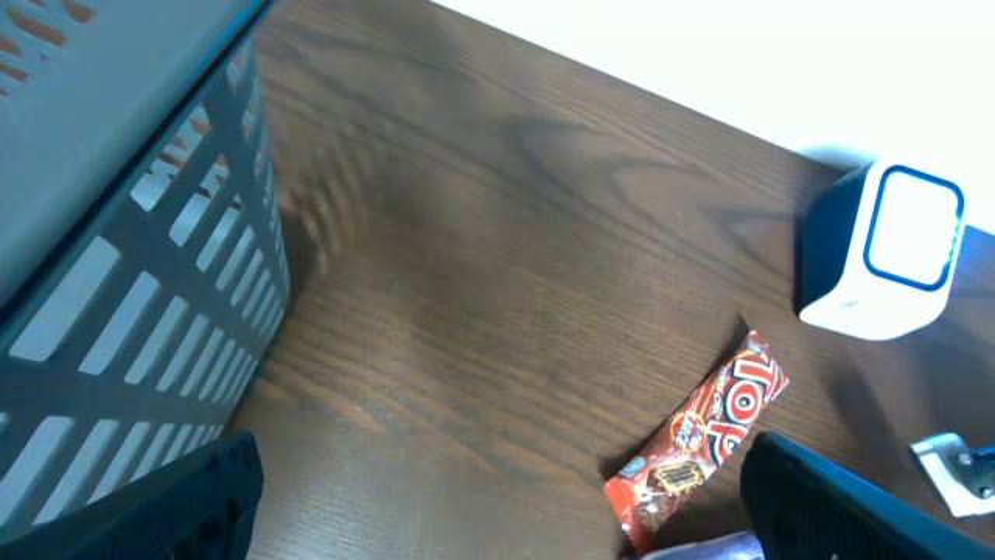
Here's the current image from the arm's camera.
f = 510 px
Robot self-check: advance 16 inches in gripper direction; still short of the orange-edged packet? (Y/N) Answer: N
What's the horizontal offset of the orange-edged packet from the tool tip in this view? Answer: right: 5.3 inches
